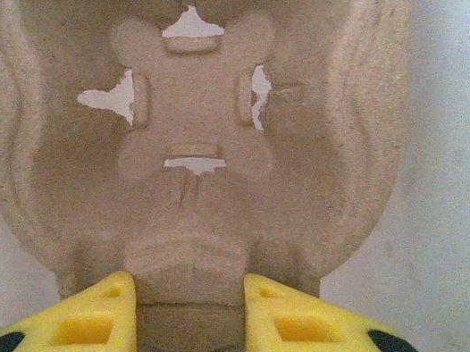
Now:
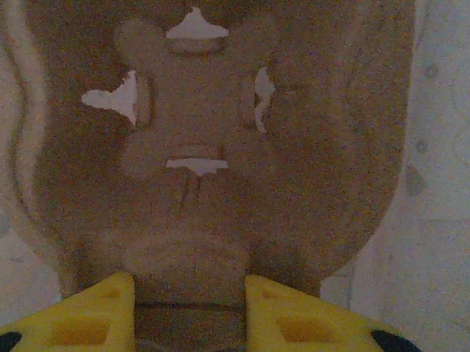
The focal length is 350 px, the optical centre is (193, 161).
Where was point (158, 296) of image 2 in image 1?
moved
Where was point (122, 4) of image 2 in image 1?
moved
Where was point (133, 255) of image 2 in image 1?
moved
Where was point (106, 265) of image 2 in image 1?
moved
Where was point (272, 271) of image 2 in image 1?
moved
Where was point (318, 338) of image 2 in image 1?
on the gripper
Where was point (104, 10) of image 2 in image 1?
moved
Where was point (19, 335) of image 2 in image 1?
on the gripper
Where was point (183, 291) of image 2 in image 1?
moved
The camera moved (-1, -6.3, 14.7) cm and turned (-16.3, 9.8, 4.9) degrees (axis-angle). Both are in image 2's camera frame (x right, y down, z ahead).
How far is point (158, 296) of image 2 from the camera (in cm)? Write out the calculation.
In image 1: it moved, so can't triangulate
Depth: about 8.5 cm
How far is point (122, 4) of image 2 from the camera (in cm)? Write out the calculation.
In image 1: it moved, so can't triangulate
Depth: about 10.2 cm
